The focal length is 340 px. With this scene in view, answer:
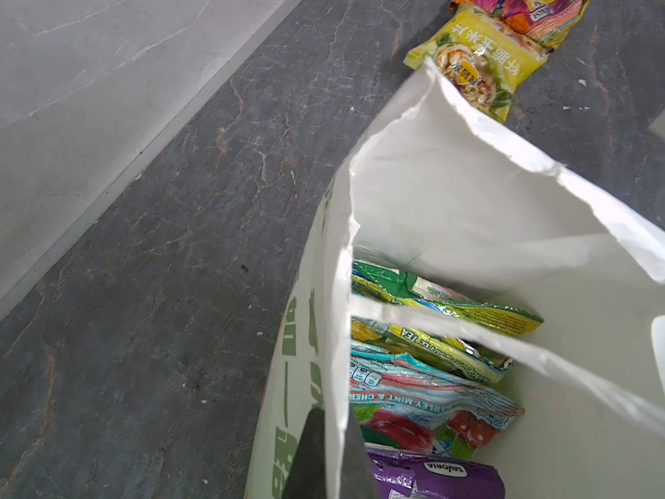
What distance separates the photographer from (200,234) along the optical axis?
0.371 meters

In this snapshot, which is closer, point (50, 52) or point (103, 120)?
point (50, 52)

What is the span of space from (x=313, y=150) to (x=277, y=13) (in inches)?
8.92

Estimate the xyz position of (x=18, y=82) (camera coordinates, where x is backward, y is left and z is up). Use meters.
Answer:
(-0.287, 0.268, 0.133)

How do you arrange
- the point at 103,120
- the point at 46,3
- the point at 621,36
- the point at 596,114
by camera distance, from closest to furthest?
the point at 46,3 < the point at 103,120 < the point at 596,114 < the point at 621,36

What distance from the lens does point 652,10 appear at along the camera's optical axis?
455mm

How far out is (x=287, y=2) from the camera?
485mm

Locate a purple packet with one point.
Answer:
(440, 478)

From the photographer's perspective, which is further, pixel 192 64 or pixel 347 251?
pixel 192 64

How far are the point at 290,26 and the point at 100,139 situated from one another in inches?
11.07

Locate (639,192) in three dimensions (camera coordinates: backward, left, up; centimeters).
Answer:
(-37.1, -33.2, 5.8)

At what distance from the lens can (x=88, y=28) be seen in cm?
30.9

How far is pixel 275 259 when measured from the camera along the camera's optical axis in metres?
0.360

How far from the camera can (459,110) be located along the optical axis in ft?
0.302

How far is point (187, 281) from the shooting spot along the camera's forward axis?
35.6cm

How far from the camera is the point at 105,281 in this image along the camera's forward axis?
1.173 ft

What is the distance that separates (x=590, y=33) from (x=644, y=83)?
9.3 centimetres

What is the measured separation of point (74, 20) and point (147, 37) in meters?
0.074
